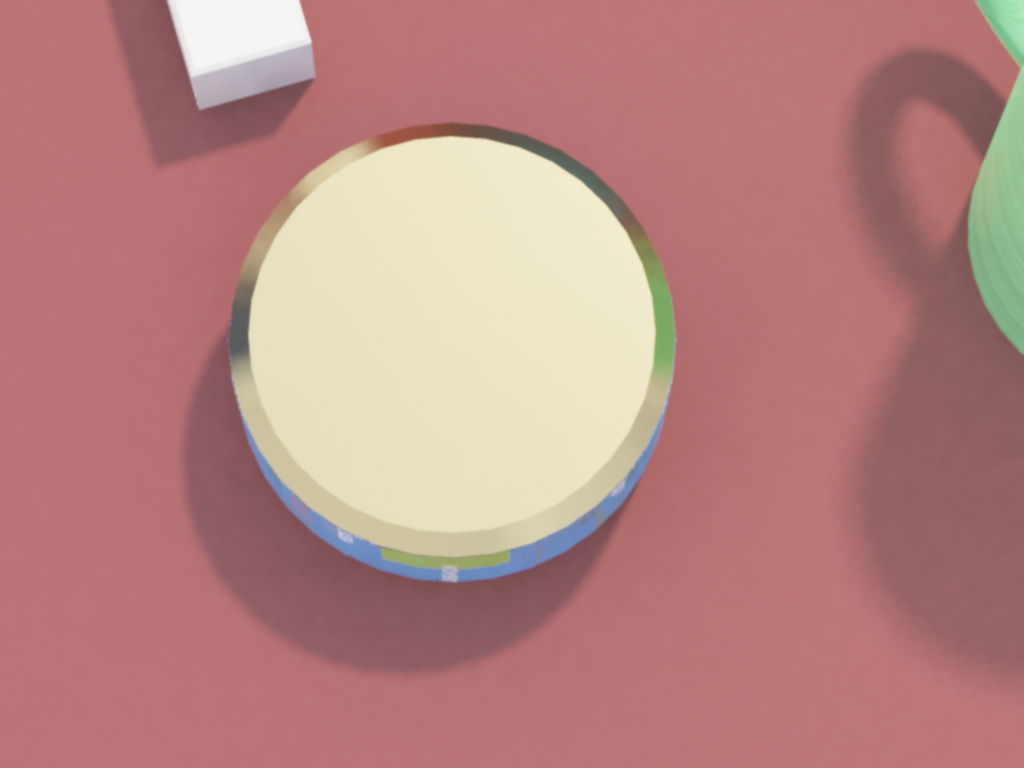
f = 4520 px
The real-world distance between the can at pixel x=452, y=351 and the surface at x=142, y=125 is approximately 9.0 centimeters.
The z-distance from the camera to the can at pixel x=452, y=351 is 85.7 centimeters.
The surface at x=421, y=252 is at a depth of 86.1 centimeters.
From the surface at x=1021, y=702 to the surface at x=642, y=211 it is 12.2 centimeters.
